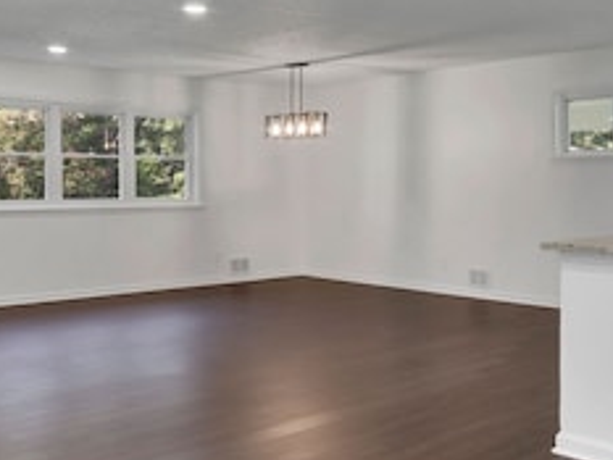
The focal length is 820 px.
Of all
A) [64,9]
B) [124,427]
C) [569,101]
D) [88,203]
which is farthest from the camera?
[88,203]

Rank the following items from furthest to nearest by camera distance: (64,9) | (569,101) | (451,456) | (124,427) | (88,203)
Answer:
(88,203)
(569,101)
(64,9)
(124,427)
(451,456)

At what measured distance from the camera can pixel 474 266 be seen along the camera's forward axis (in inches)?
337

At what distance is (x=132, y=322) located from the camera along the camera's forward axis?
7.56 meters

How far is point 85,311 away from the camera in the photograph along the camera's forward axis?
8.24m

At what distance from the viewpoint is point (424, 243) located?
9137 millimetres

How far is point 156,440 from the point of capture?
4.10m

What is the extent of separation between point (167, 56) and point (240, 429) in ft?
15.9

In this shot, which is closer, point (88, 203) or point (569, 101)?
point (569, 101)

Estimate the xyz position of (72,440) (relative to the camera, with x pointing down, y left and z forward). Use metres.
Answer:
(0.99, 1.07, 4.17)

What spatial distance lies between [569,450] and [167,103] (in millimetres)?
7162

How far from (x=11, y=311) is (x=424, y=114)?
458cm

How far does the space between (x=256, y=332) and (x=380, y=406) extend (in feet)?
8.24

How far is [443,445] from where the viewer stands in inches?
149

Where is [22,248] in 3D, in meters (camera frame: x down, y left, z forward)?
(0.17, 2.76, 8.82)

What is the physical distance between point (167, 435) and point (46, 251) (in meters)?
5.24

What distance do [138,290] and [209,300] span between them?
3.72ft

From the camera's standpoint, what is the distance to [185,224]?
992 cm

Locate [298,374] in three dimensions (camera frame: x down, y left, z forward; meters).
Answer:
(0.92, 0.02, 5.35)

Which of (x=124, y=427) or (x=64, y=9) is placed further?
(x=64, y=9)

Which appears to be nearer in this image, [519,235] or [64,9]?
[64,9]

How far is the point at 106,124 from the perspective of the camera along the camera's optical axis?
9.46 meters

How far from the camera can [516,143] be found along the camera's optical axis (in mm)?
8015
